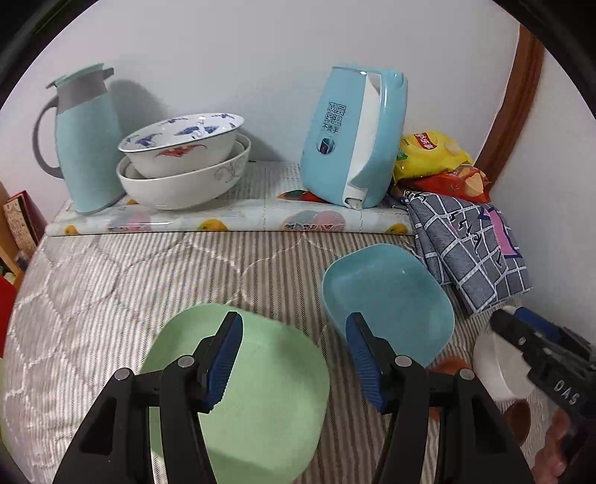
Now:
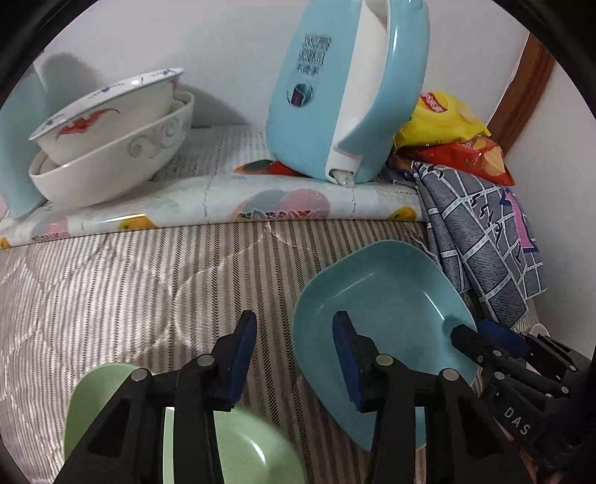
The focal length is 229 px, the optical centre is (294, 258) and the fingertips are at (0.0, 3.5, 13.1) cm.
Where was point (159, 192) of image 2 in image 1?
[226, 207]
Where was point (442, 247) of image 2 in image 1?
[425, 250]
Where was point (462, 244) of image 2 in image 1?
[439, 247]
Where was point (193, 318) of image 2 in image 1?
[254, 287]
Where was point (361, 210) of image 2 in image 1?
[366, 226]
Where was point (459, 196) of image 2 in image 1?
[436, 213]
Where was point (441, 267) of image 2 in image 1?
[426, 266]
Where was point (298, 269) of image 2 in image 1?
[324, 262]
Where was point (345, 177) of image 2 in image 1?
[356, 203]
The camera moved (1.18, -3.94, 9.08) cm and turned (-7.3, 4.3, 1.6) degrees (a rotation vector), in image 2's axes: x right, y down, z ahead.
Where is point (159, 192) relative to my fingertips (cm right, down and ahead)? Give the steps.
Same point in image 1: (226, 207)
Lens distortion: too large to triangulate
Estimated depth: about 16.7 cm
Right of the camera: about -11.6 cm
Down from the camera: about -5.7 cm
From the fingertips = (right, down, depth) - fingertips = (-11.6, -5.7, 16.7) - (0.0, 3.5, 13.1) = (-11.6, -9.2, 3.6) cm
Between the fingers? no
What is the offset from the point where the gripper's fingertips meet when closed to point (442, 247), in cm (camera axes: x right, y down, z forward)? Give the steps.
Same point in image 1: (425, 250)
Lens distortion: large, but it has little effect on this depth
Corrected for the turn = (425, 250) rotated by (7.3, -4.3, -1.6) degrees = (404, 218)
Disparity in x = 404 - 442 = -38 px
Pixels from centre = 404 - 294 = 110 px
Depth = (focal length * move right - pixels from centre * move ahead) / disparity = (229 * 1.18 - 110 * 9.08) / (-38) = (270.22 - 998.8) / (-38) = -728.58 / (-38) = 19.2 cm
Right of the camera: about 14.7 cm
Down from the camera: about -1.2 cm
From the fingertips = (right, down, depth) - fingertips = (14.7, -1.2, 19.2) - (0.0, 3.5, 13.1) = (14.7, -4.7, 6.1) cm
Between the fingers? no
